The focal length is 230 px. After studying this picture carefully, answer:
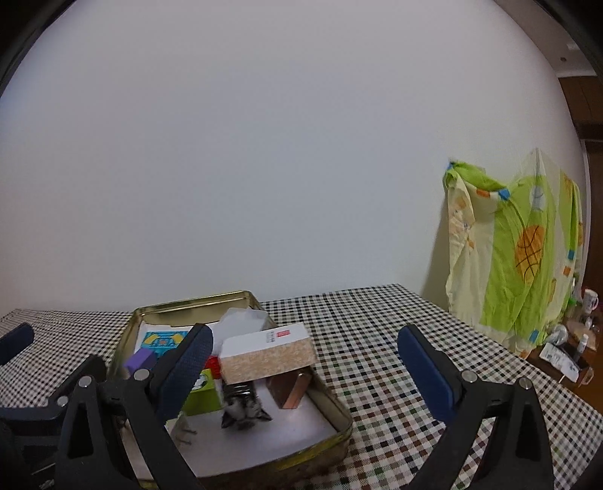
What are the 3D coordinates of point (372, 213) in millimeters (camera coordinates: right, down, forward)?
(135, -88, 438)

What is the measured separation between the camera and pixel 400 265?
48.2 cm

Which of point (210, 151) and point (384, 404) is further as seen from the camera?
point (210, 151)

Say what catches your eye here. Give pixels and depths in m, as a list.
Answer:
- tin (189, 303): 0.322 m
- box (268, 351): 0.161 m

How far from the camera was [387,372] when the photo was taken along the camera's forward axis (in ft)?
0.740

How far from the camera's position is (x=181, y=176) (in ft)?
1.132

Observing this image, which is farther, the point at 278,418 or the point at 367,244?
the point at 367,244

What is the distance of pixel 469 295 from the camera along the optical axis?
0.421 meters

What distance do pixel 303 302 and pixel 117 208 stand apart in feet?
1.345

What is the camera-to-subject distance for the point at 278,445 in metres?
0.136

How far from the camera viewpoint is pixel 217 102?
32.1 cm

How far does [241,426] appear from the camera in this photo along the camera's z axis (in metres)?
0.152

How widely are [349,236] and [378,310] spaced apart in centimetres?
15.0

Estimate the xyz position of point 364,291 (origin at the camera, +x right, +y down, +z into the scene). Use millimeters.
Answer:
(122, 68, 460)

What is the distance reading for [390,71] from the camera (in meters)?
0.362

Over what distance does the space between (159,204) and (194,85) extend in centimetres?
23.3

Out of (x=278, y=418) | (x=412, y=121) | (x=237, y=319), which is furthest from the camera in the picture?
(x=412, y=121)

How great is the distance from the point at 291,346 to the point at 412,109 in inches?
20.69
